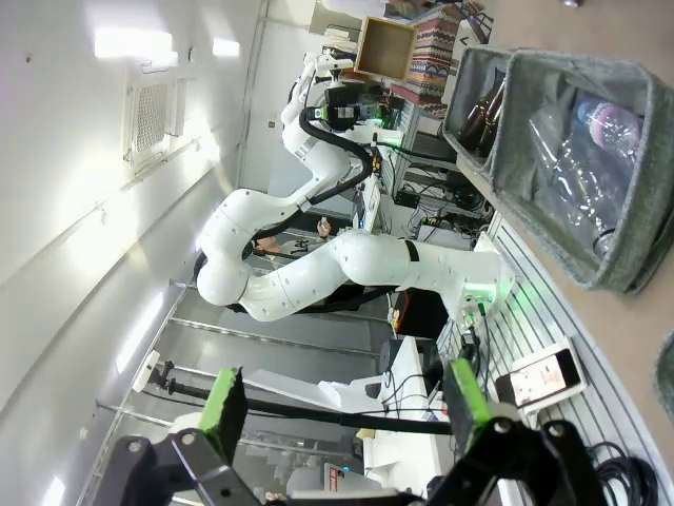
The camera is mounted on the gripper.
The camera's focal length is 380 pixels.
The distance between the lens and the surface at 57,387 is 2.00 m.
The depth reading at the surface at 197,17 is 2.82 m.
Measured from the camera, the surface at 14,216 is 1.42 m away.
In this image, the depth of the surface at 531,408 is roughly 0.54 m.
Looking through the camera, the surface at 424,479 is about 0.76 m away.
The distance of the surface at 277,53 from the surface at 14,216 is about 4.72 m.
